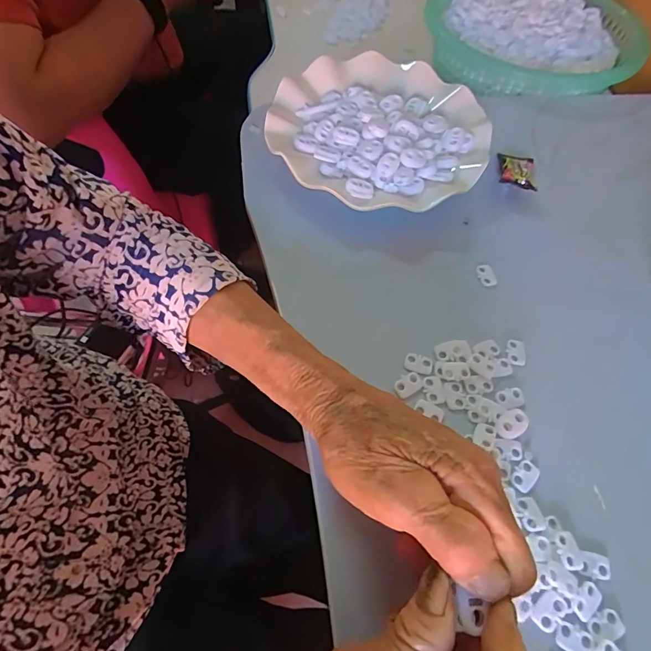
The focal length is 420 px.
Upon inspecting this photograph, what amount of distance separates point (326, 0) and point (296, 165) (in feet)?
1.84

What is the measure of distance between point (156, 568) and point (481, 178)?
0.40 meters

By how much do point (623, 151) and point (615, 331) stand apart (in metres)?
0.20

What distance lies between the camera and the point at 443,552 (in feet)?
0.52

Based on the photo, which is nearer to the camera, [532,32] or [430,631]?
[430,631]

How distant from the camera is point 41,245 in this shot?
0.24 metres

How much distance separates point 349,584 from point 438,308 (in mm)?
211

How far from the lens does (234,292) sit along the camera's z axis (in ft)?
0.85

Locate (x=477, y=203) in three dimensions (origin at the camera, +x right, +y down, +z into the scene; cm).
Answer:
(12.3, -9.8, 34.0)

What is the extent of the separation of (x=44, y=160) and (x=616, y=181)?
456mm

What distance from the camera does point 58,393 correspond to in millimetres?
308

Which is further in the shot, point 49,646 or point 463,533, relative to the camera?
point 49,646

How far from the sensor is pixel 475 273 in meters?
0.32

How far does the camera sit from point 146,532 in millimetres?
336

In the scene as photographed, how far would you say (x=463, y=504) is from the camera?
0.541 ft

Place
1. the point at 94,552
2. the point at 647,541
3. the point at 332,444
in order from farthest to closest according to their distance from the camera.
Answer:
the point at 94,552 > the point at 647,541 > the point at 332,444

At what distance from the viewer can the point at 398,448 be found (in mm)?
173

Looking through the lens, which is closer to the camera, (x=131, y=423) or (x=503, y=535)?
(x=503, y=535)

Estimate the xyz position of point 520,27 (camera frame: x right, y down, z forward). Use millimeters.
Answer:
(218, -335, 474)

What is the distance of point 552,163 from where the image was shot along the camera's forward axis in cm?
40.2

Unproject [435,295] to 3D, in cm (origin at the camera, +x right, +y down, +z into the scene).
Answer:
(8.9, -2.4, 33.9)

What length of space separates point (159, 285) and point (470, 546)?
0.22 meters

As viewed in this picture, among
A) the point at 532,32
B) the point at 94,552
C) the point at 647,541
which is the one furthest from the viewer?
the point at 532,32
